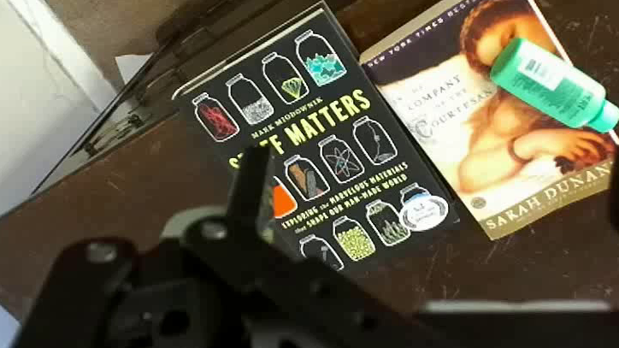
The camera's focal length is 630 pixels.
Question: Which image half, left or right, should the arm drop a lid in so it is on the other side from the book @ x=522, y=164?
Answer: left

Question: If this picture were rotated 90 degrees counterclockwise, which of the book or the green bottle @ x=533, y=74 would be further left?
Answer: the green bottle

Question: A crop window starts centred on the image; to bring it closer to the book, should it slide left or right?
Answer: right

